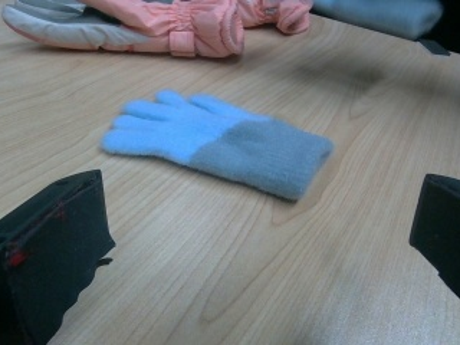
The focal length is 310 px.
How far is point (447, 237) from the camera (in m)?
0.078
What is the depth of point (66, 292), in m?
0.071
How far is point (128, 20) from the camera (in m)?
0.265
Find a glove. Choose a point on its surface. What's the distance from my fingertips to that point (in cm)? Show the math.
Where the fingertips would meet: pixel (256, 193), depth ≈ 11.4 cm
Glove: pixel (235, 144), depth ≈ 18.3 cm
Forward = object depth - fingertip depth = 18.3 - 11.4 = 6.9 cm
Right of the fingertips ≈ -0.7 cm
Down from the fingertips ≈ -2.4 cm
Straight-line distance = √(forward² + right² + down²) = √(6.9² + (-0.7)² + (-2.4)²) = 7.3 cm
